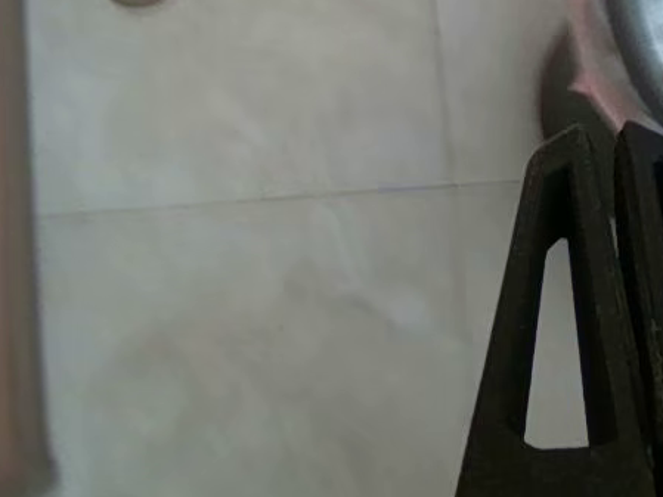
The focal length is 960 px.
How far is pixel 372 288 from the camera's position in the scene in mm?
727

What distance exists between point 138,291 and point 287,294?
0.103 metres

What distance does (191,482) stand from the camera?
707 millimetres

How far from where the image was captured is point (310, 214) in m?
0.734

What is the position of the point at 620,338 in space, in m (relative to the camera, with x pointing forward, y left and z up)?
(0.084, -0.026, -0.008)

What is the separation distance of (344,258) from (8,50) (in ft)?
0.881

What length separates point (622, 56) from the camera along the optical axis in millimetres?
472

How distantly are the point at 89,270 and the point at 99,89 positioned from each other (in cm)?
13.2

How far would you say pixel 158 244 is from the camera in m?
0.727

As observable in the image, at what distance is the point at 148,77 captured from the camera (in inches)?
29.24

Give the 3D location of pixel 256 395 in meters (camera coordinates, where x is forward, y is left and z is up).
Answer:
(0.715, 0.051, -0.104)

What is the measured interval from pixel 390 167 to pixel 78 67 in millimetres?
236

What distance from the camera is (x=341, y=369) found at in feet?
2.359

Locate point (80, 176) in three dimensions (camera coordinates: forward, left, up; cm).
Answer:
(72.9, 17.4, 5.3)

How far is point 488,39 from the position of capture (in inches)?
29.82

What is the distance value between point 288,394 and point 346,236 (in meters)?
0.122

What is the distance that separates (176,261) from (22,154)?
0.126m

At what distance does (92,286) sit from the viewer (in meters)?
0.720
